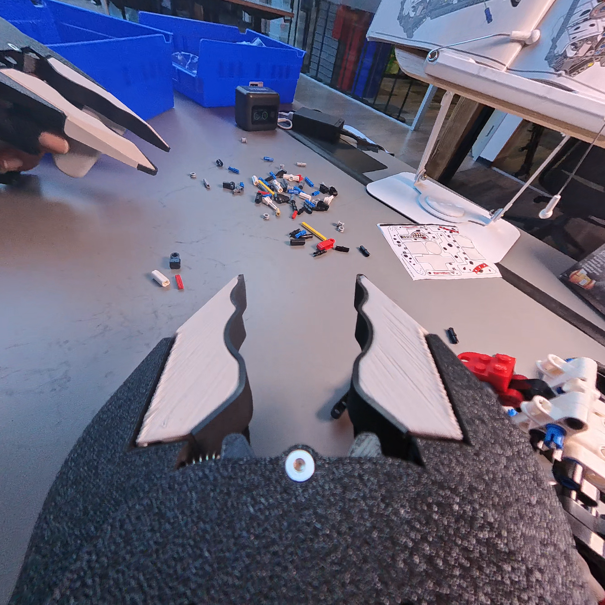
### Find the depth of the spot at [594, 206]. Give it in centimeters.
152.2

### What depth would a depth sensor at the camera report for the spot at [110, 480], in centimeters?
5.3

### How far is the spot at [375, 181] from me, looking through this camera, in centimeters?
44.8

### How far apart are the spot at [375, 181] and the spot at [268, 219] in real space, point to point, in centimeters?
24.4

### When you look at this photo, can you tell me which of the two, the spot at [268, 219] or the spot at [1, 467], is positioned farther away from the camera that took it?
spot at [268, 219]

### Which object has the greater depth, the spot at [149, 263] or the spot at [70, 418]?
spot at [149, 263]

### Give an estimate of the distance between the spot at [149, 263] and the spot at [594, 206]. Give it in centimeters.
235.0

